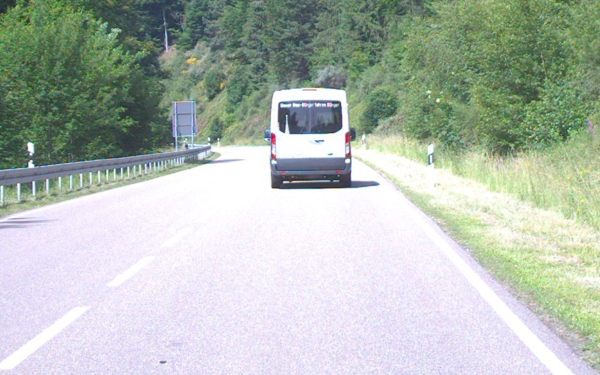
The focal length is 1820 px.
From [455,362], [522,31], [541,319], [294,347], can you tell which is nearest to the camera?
[455,362]

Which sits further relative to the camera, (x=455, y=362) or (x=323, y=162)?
(x=323, y=162)

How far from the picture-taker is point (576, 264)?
20398mm

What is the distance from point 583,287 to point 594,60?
33.5m

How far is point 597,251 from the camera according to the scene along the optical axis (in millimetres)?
21631

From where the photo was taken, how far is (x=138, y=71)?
76.3 meters

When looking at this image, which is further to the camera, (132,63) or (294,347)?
(132,63)

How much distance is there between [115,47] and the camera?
76472mm

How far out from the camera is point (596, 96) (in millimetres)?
49095

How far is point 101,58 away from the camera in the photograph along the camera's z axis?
70288 millimetres

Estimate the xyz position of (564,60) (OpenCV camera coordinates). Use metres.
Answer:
(7.06, -3.36, 48.53)

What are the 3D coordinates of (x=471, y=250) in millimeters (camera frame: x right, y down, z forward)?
(2113, 769, 22512)

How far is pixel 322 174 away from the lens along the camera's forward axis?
43874mm

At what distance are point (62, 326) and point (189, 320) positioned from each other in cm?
103

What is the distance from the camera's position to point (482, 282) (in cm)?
1808

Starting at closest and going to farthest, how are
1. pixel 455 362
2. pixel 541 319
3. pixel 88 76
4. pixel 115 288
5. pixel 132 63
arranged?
pixel 455 362, pixel 541 319, pixel 115 288, pixel 88 76, pixel 132 63

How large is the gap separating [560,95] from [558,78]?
1.31m

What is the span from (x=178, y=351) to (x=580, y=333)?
3.24 m

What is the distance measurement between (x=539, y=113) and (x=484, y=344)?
36.6m

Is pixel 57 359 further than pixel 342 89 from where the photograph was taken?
No

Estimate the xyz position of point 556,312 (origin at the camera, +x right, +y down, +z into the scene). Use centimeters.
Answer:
(216, 105, 1538)

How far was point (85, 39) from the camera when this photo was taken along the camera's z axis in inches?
2732

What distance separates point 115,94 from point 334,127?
33.6 meters
